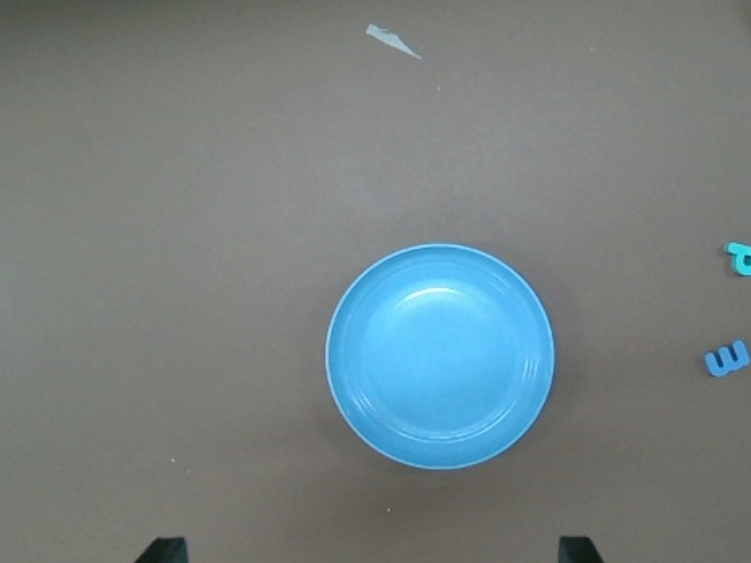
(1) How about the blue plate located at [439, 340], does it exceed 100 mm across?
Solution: yes
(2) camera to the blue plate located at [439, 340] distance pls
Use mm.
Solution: roughly 558 mm
